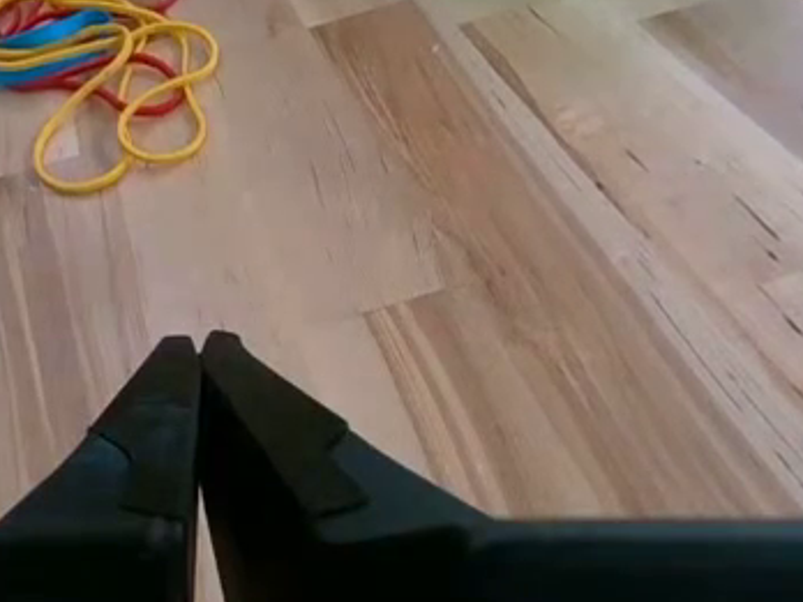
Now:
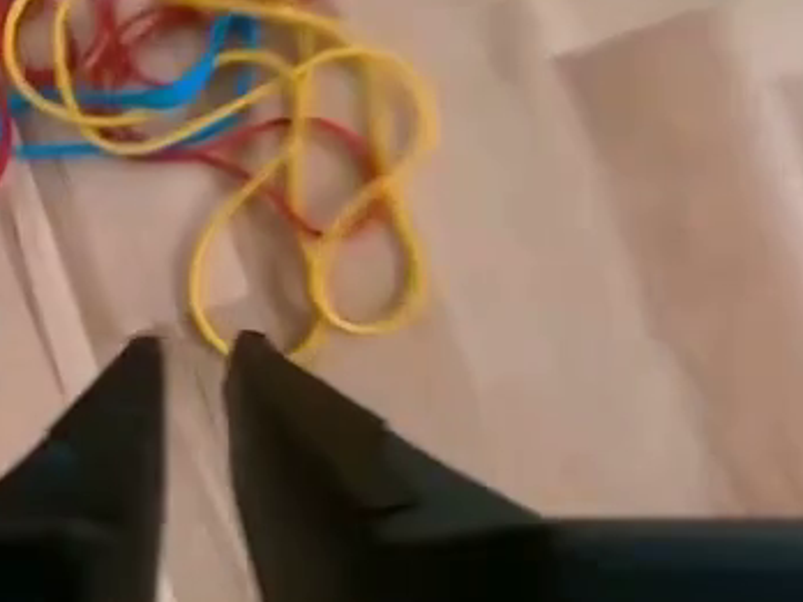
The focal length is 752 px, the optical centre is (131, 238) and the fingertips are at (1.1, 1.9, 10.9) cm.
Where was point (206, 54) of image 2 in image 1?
[78, 24]
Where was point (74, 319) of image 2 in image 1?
out of view
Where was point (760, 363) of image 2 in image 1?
[468, 168]
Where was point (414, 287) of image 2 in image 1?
[199, 135]
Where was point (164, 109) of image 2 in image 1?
[44, 45]
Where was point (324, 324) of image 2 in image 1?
[127, 157]
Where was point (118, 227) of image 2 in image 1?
out of view
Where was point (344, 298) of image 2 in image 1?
[146, 142]
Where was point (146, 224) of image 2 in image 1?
[18, 127]
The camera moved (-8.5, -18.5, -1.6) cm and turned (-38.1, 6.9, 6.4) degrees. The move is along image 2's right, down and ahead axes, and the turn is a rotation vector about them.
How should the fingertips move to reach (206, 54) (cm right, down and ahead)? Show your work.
Same point in image 1: (78, 24)
Lens distortion: small
Without the rotation = (78, 24) rotated by (38.1, -6.9, -6.4) degrees = (-164, -792)
Disparity in y = -792 - 54 = -846 px
Pixels from centre = -792 - 238 = -1030 px
Depth = (focal length * move down - pixels from centre * move ahead) / disparity = (752 * (-18.5) - (-1030) * (-1.6)) / (-846) = (-13912 - 1648) / (-846) = -15560 / (-846) = 18.4 cm
Right of the camera = (x - centre x) * depth / focal length = (206 - 131) * 18.4 / 752 = 1.8 cm
Down from the camera = (y - centre y) * depth / focal length = (54 - 238) * 18.4 / 752 = -4.5 cm
From the fingertips = (right, down, depth) - fingertips = (1.8, -4.5, 18.4) - (1.1, 1.9, 10.9) = (0.7, -6.4, 7.5) cm
Would the fingertips close on that exact spot? no
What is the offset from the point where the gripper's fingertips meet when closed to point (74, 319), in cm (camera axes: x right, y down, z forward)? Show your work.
Same point in image 1: out of view, so can't triangulate
Depth: about 19.7 cm
Right of the camera = (x - centre x) * depth / focal length = (74 - 131) * 19.7 / 752 = -1.5 cm
Down from the camera = (y - centre y) * depth / focal length = (319 - 238) * 19.7 / 752 = 2.1 cm
From the fingertips = (right, down, depth) - fingertips = (-1.5, 2.1, 19.7) - (1.1, 1.9, 10.9) = (-2.6, 0.2, 8.8) cm
Would the fingertips close on that exact spot? no
